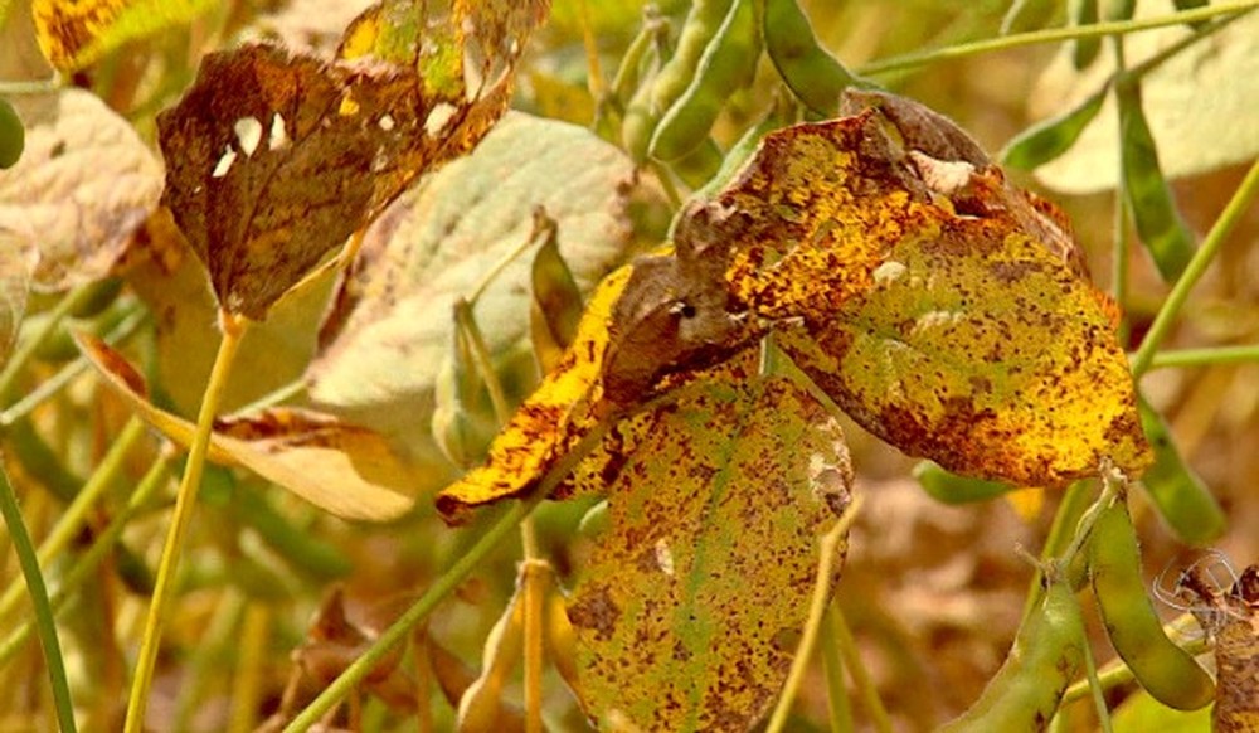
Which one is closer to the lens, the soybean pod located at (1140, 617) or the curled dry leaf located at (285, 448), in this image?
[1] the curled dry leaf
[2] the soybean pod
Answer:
[2]
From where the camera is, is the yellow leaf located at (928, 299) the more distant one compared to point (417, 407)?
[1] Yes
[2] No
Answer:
[2]
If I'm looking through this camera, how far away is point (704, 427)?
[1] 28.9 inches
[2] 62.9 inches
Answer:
[1]
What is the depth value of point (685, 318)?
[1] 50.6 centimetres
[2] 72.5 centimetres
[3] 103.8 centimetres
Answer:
[2]
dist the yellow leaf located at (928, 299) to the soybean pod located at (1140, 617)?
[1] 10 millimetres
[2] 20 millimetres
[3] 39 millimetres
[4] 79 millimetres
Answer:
[4]
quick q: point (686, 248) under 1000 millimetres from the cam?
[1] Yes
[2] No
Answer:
[1]
